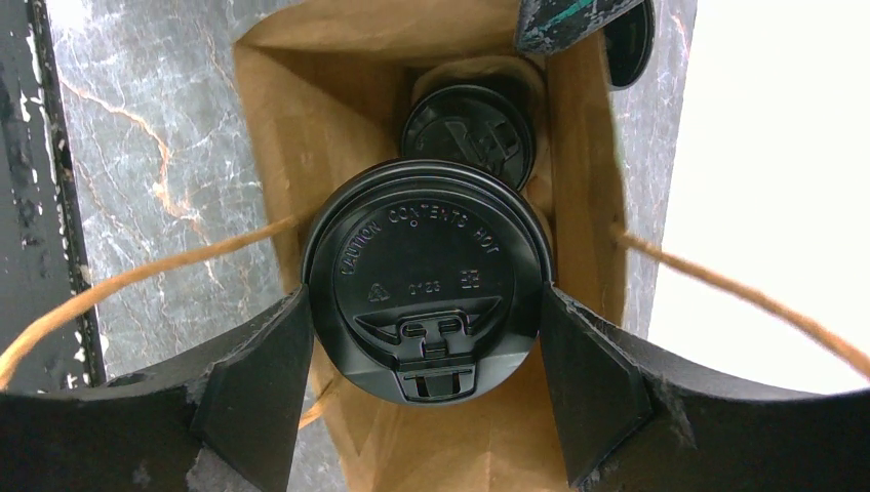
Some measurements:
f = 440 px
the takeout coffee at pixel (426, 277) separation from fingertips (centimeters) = 1.0
